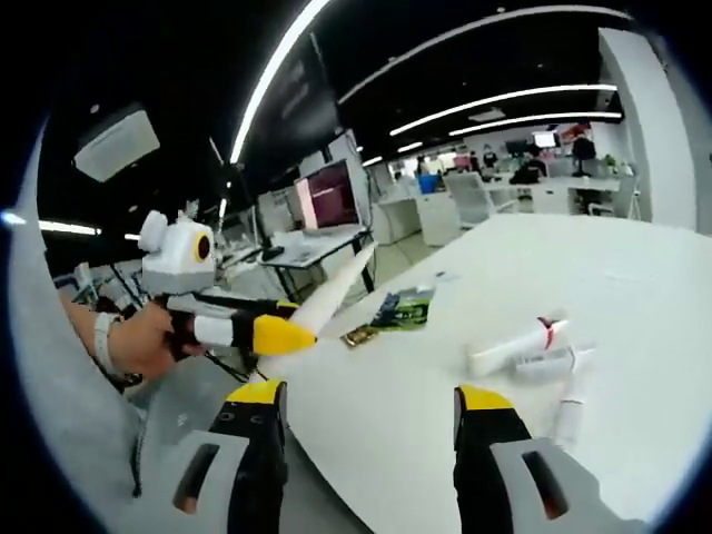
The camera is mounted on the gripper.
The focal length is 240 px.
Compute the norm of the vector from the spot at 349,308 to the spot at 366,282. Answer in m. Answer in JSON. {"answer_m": 0.43}
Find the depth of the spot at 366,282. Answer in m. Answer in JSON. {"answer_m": 0.98}
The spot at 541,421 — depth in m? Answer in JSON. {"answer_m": 0.17}
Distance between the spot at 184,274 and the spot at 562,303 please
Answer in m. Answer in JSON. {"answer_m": 0.52}
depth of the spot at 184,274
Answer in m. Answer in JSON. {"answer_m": 0.15}
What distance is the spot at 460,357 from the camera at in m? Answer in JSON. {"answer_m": 0.30}
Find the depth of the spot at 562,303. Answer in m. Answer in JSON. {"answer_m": 0.31}
